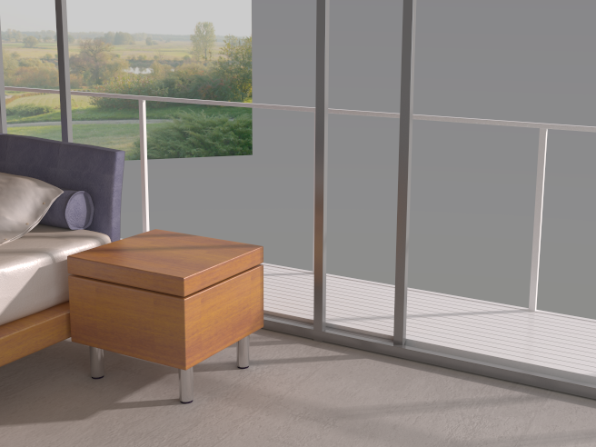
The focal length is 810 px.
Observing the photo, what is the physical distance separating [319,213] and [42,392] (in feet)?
4.76

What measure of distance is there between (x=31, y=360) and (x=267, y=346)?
1.09 meters

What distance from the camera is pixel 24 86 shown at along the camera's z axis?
22.8 metres

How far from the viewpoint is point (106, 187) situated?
3996 millimetres

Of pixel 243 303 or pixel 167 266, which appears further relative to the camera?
pixel 243 303

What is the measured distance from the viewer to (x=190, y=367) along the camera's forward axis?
3.34 meters

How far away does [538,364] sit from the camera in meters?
3.58

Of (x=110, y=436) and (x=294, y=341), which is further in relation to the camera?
(x=294, y=341)

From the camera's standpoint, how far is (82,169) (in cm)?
407

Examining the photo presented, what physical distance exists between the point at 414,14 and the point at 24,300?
207cm

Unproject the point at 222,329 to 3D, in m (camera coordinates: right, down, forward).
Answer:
(-0.32, 0.45, 3.49)

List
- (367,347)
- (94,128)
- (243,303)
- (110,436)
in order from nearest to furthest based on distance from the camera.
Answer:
1. (110,436)
2. (243,303)
3. (367,347)
4. (94,128)

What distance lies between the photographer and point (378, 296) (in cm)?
451

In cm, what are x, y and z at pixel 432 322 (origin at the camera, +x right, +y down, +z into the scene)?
(69, 50, 411)

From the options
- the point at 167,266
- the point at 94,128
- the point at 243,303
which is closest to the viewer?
the point at 167,266

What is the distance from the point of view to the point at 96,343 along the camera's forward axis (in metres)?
3.55

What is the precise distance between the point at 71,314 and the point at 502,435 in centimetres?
188

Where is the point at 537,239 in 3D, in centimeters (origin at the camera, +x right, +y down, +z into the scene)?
(126, 9, 416)

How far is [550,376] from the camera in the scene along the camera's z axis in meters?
3.49

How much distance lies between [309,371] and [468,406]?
0.76m

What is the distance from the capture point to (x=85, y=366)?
3.81 m

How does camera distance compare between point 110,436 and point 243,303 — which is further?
point 243,303

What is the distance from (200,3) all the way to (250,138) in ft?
14.2
